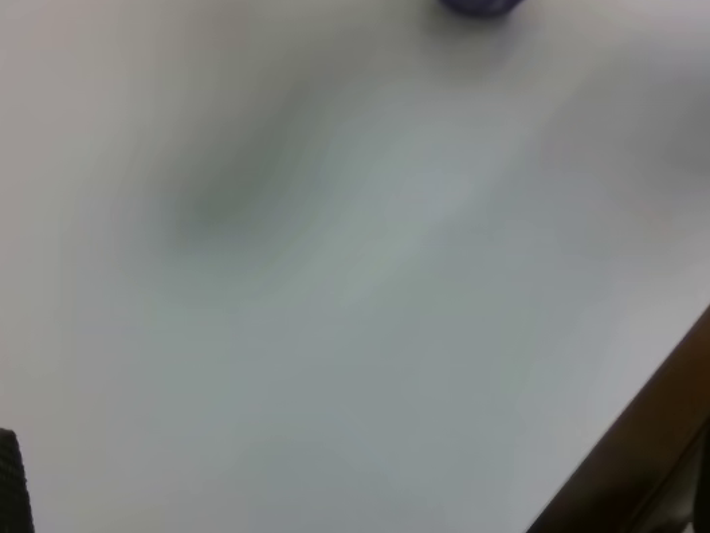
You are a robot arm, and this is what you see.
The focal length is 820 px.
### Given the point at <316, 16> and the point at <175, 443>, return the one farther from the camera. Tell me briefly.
The point at <316, 16> is the farther one.

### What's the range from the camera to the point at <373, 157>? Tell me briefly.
That's 16.9 inches.

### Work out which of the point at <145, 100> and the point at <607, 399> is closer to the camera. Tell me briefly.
The point at <607, 399> sits closer.

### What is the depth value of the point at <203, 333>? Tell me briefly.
That's 15.2 inches.

